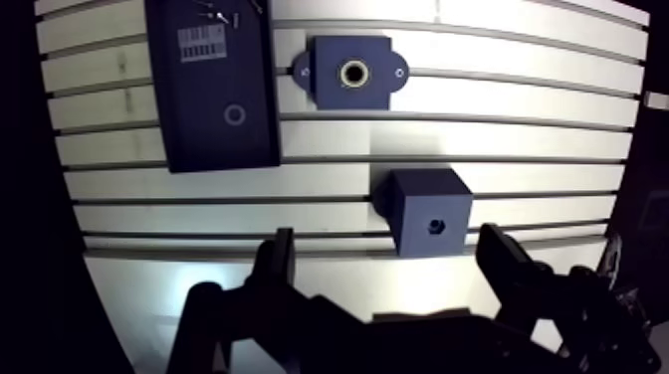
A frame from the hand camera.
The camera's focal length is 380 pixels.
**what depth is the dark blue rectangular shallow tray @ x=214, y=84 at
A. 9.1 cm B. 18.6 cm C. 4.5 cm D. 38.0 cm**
D

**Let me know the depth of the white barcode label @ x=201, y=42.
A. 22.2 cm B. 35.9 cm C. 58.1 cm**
B

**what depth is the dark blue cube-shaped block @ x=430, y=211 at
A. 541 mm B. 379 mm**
B

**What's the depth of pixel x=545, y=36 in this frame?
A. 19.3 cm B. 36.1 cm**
B

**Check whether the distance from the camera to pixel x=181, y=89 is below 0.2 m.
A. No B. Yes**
A

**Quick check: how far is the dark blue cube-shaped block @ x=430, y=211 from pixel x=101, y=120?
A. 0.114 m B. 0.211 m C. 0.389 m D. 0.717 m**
C

